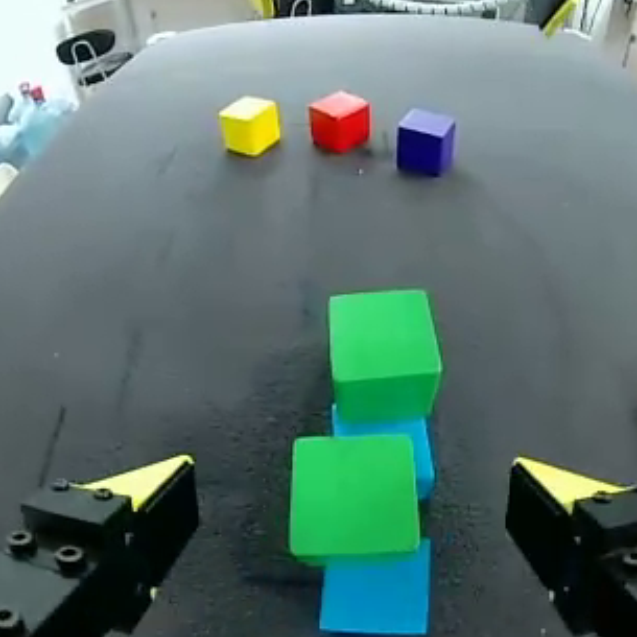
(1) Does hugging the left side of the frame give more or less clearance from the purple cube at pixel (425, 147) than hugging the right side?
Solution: more
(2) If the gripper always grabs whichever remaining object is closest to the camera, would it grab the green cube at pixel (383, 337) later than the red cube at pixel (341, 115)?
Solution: no
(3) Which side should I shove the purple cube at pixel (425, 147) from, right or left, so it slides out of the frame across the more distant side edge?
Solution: right
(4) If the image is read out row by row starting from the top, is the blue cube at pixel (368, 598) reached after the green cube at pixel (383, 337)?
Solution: yes
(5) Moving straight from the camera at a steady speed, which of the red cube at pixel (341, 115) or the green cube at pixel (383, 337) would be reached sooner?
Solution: the green cube
